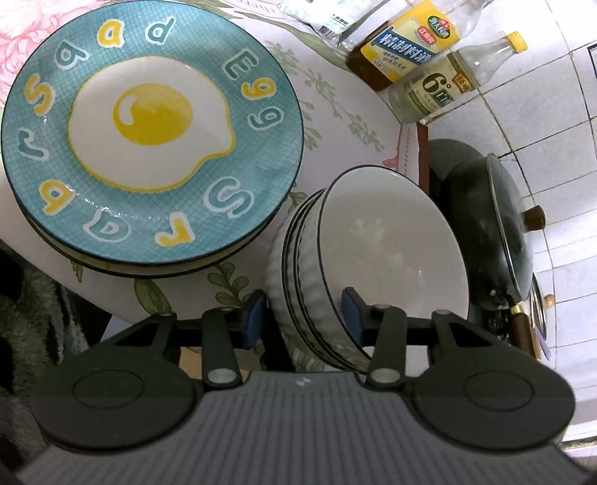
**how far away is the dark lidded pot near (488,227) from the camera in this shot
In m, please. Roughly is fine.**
0.30 m.

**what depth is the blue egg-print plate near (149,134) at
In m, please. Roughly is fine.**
0.15 m.

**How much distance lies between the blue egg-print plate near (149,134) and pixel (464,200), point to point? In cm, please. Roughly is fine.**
37 cm.

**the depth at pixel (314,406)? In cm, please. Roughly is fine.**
5 cm.

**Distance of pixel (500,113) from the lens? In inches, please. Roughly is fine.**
15 in.

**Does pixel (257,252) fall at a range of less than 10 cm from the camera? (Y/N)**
N.

